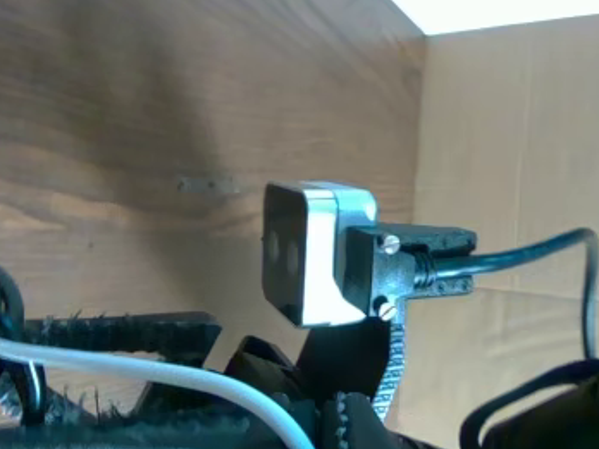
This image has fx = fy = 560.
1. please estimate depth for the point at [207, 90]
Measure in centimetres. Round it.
49 cm
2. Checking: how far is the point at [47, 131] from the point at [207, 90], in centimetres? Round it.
16 cm
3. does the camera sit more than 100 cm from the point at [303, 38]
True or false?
false
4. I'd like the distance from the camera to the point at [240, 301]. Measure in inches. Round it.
21 in
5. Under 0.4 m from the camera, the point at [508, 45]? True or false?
false
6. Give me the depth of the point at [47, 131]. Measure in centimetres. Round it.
36 cm
